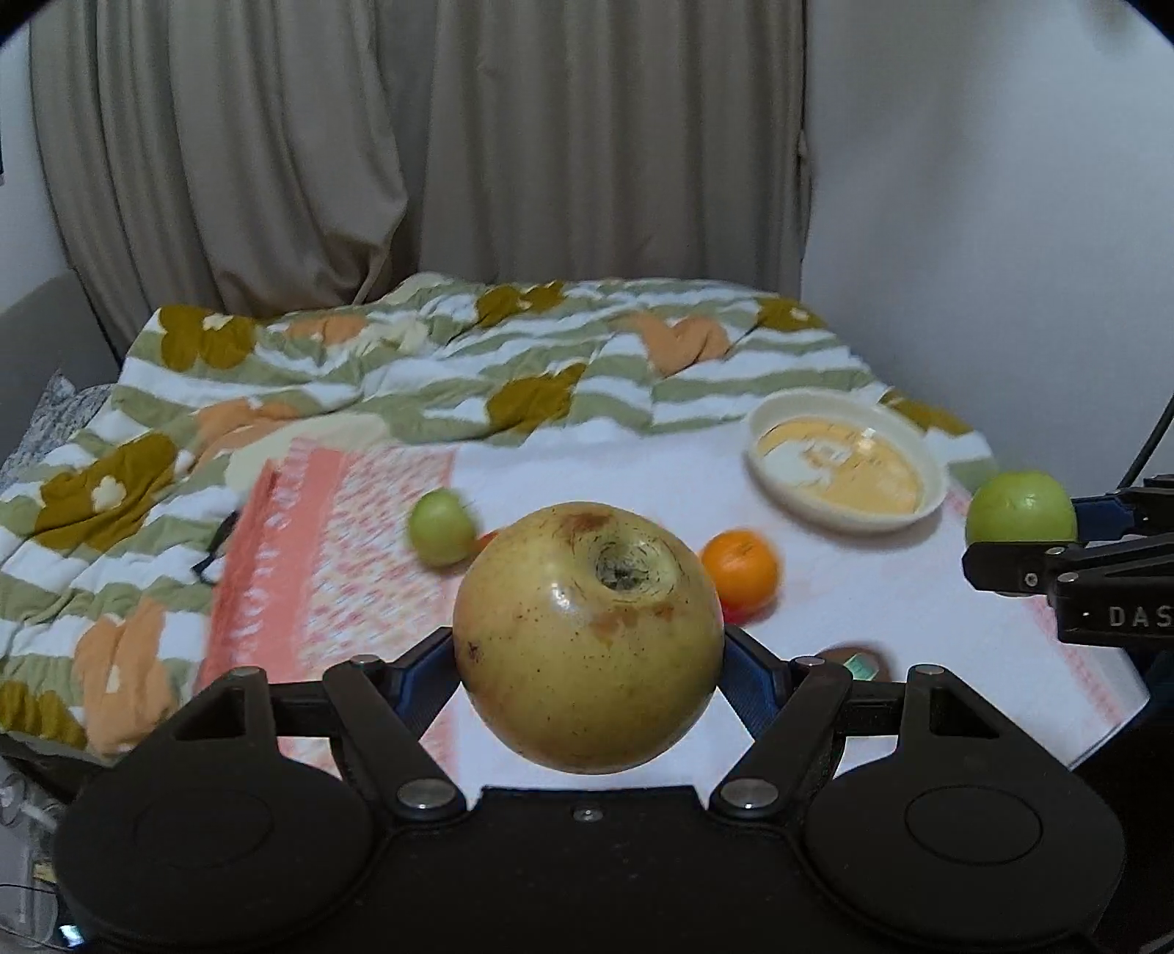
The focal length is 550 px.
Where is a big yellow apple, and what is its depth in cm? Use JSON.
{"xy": [588, 637], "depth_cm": 11.0}
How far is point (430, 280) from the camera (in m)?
1.294
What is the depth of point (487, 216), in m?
1.331
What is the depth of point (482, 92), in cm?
107.7
